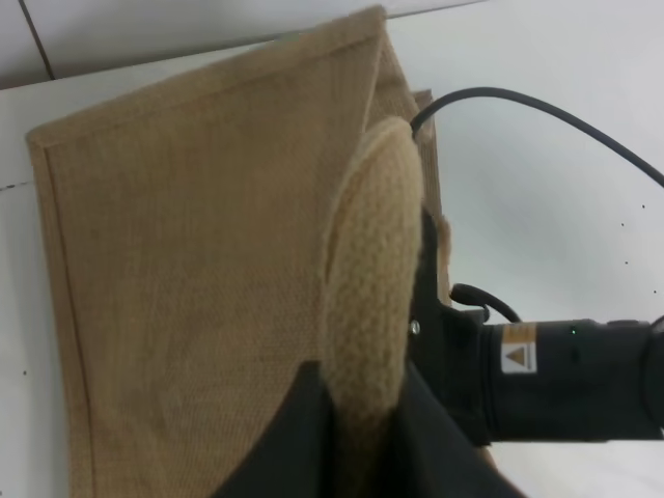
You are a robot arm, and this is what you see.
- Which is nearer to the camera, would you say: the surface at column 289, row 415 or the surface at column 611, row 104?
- Pretty sure it's the surface at column 289, row 415.
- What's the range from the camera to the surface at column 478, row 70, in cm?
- 45.6 cm or so.
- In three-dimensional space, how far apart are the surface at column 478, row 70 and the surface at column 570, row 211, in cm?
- Estimated: 12.1 cm.
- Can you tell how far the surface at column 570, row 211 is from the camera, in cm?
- Maybe 45.4 cm.
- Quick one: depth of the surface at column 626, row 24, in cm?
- I'd estimate 49.5 cm.
